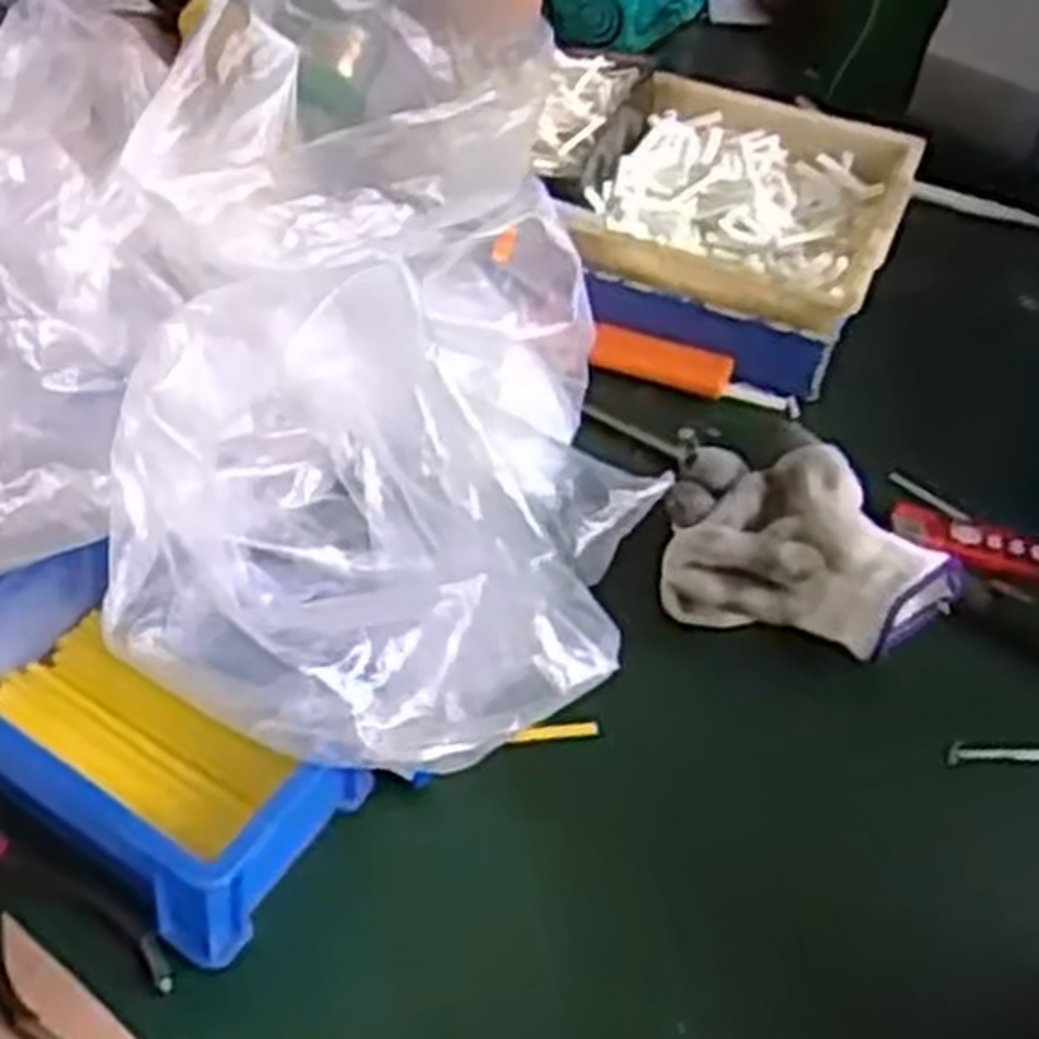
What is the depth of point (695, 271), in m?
0.701
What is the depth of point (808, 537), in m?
0.540
